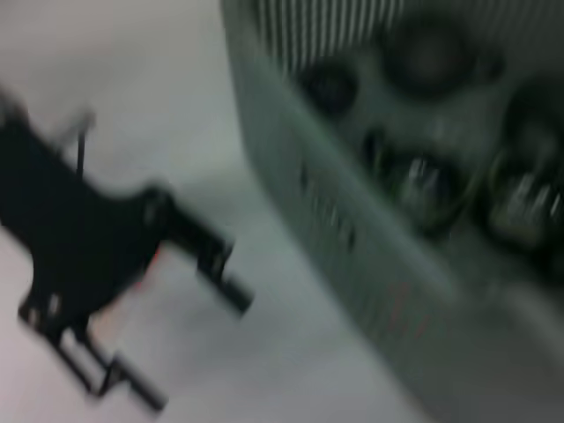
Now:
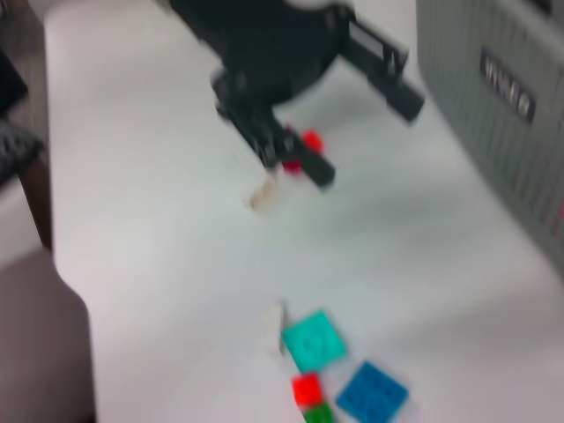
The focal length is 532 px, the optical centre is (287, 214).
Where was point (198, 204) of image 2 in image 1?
[22, 344]
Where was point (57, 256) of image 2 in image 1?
out of view
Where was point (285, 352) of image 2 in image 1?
out of view
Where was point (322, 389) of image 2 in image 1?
out of view
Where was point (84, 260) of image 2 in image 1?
out of view
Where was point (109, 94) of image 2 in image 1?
out of view
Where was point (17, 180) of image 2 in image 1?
out of view
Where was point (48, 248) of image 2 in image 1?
out of view
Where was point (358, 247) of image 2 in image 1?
[208, 371]
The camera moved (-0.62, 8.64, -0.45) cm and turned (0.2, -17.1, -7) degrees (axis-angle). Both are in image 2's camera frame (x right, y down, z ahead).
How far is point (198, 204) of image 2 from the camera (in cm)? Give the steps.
Same point in image 1: (22, 344)
Lens distortion: small
Without the rotation = (22, 344) rotated by (-0.2, 17.1, 7) degrees = (187, 312)
Parallax in y = 312 - 204 = 108 px
Pixels from centre = 312 - 214 = 98 px
Depth = (focal length * move down - pixels from centre * move ahead) / parallax = (532 * 8.64 - 98 * (-0.45)) / 108 = (4596.48 - (-44.1)) / 108 = 4640.58 / 108 = 43.0 cm
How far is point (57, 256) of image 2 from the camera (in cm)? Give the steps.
Same point in image 1: out of view, so can't triangulate
Depth by eye: about 42.6 cm
